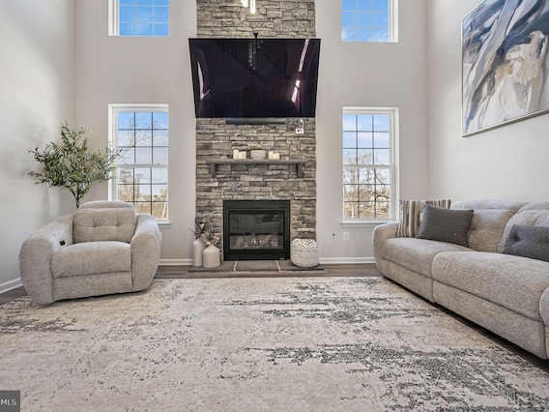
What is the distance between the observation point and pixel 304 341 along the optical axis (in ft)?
6.07

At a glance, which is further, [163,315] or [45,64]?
[45,64]

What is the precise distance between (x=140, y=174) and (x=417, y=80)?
14.5 ft

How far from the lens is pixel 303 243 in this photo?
4.11 m

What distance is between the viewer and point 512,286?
1.77m

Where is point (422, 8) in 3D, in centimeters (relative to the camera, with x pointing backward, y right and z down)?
(-459, 225, -300)

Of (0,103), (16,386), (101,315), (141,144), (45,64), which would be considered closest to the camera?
(16,386)

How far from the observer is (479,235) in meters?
2.82

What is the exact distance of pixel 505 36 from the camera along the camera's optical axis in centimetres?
306

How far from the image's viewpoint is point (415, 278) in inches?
109

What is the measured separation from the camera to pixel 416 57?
457cm

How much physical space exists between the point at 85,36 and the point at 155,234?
338 centimetres

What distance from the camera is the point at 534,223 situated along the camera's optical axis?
2369 mm

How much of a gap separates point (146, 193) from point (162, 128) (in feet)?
3.37

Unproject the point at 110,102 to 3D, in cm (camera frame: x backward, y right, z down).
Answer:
(-420, -238, -151)

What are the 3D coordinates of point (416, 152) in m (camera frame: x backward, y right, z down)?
(-4.58, 2.14, -0.81)

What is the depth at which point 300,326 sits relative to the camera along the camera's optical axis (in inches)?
81.9

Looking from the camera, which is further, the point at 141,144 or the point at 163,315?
the point at 141,144

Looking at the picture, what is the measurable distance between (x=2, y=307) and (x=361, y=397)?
9.59 ft

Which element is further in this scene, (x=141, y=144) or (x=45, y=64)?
(x=141, y=144)

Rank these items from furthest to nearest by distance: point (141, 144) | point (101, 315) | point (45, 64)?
point (141, 144) → point (45, 64) → point (101, 315)

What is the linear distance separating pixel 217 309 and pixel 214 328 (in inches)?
15.4

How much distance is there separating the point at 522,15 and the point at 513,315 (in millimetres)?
2836
